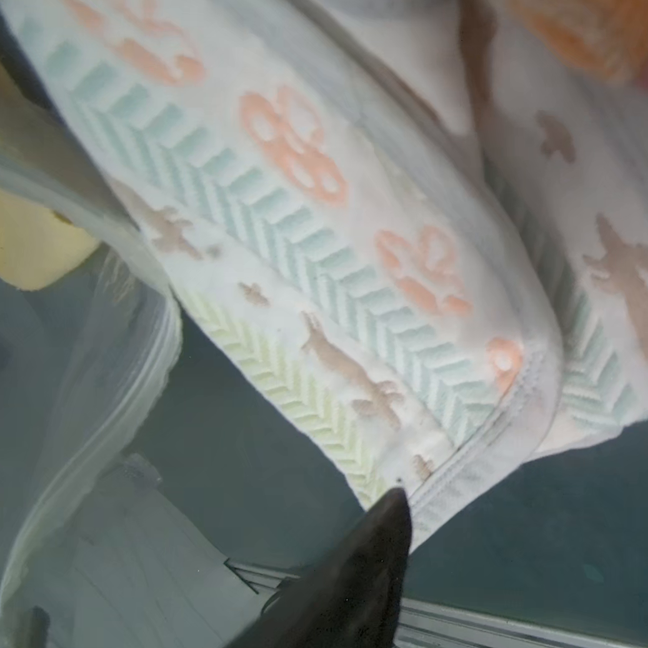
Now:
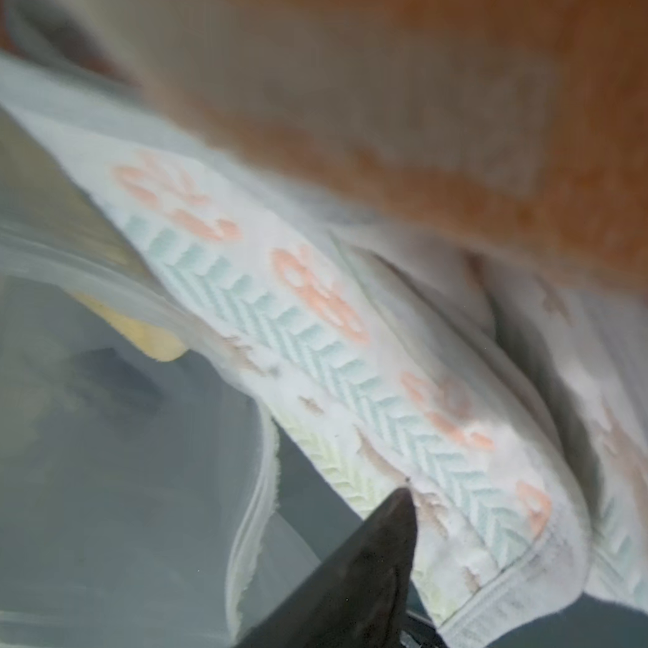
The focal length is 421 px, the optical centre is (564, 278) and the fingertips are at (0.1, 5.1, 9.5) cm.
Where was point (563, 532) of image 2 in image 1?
[533, 380]
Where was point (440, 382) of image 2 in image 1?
[423, 234]
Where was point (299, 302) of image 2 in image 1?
[263, 160]
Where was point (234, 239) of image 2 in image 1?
[194, 81]
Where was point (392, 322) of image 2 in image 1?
[385, 161]
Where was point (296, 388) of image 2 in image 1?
[238, 273]
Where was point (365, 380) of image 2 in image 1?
[328, 254]
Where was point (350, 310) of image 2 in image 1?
[328, 163]
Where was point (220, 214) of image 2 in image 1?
[182, 48]
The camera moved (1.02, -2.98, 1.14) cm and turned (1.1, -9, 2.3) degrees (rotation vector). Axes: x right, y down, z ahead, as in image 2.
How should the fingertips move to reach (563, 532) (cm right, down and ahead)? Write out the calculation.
Same point in image 1: (533, 380)
Lens distortion: small
Without the rotation = (533, 380) rotated by (-1.1, 9, -2.3) degrees = (604, 389)
Shift in y = 389 - 532 = -143 px
Pixels from centre = 389 - 278 = 111 px
Depth = (focal length * move down - pixels from centre * move ahead) / shift = (421 * (-2.98) - 111 * 1.14) / (-143) = (-1254.58 - 126.54) / (-143) = -1381.12 / (-143) = 9.7 cm
Right of the camera ~ 0.0 cm
Down from the camera ~ 5.4 cm
Offset = (right, down, depth) - fingertips = (0.0, 5.4, 9.7) - (0.1, 5.1, 9.5) = (-0.1, 0.3, 0.2) cm
Between the fingers? yes
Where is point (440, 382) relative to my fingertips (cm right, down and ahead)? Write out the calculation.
Same point in image 1: (423, 234)
Lens distortion: small, but non-square pixels can throw off triangulation
Depth by eye ~ 9.1 cm
Right of the camera = (x - centre x) * depth / focal length = (440 - 564) * 9.1 / 421 = -2.7 cm
Down from the camera = (y - centre y) * depth / focal length = (382 - 278) * 9.1 / 421 = 2.2 cm
Offset = (right, down, depth) - fingertips = (-2.7, 2.2, 9.1) - (0.1, 5.1, 9.5) = (-2.8, -2.9, -0.4) cm
Between the fingers? no
